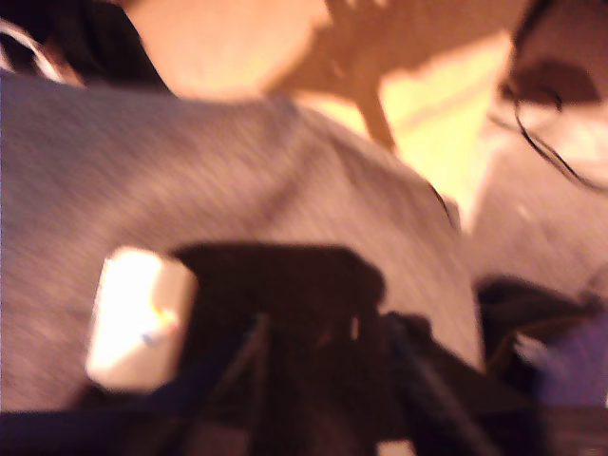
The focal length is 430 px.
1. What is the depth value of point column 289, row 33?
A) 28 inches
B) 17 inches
B
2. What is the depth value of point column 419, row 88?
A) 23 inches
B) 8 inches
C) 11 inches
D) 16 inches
D
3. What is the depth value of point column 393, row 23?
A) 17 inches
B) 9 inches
A
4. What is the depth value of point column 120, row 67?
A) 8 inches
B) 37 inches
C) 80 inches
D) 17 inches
D
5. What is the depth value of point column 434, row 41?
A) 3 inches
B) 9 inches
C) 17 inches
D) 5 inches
C
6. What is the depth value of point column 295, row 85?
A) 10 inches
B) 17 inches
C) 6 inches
B
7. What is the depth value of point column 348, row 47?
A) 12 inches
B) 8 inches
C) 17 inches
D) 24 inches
C
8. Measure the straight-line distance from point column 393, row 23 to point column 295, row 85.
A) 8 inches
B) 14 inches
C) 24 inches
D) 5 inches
D
